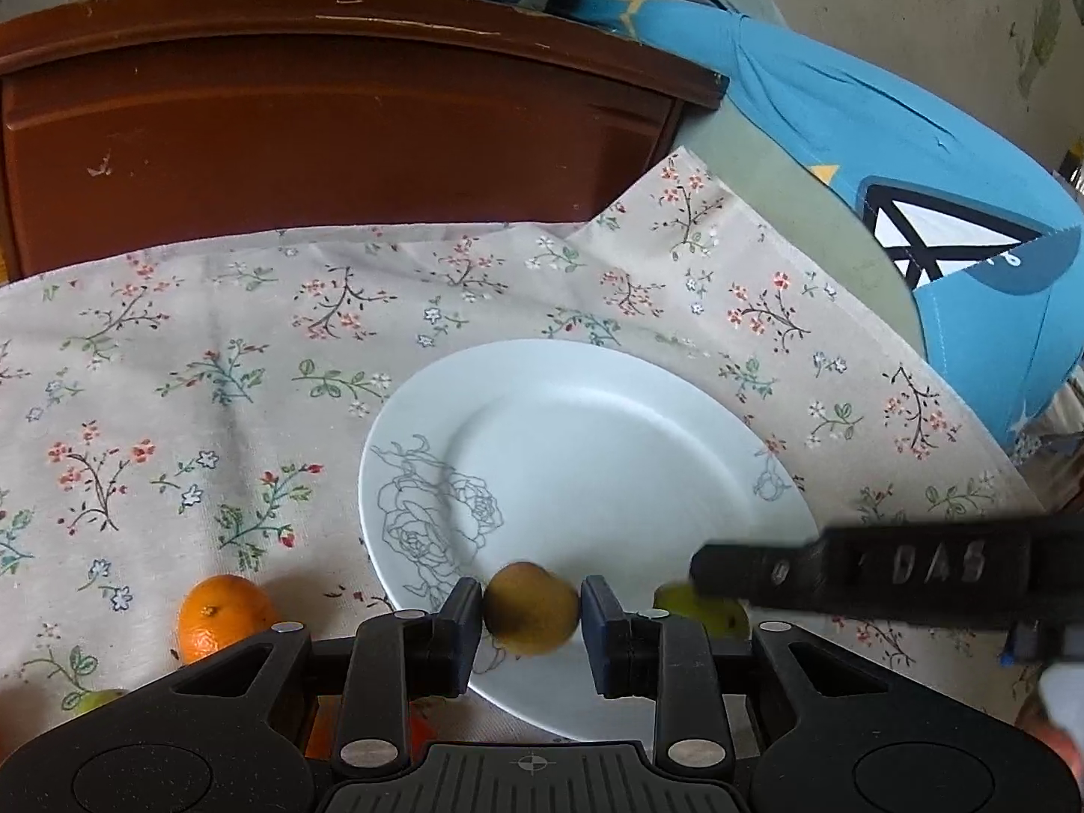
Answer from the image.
What's the grasp width for the small tan round fruit at (531, 609)? Use centimetres. Round it. 3 cm.
Which sits closer to the camera, the small tan round fruit at (531, 609) or the white plate, in this frame? The small tan round fruit.
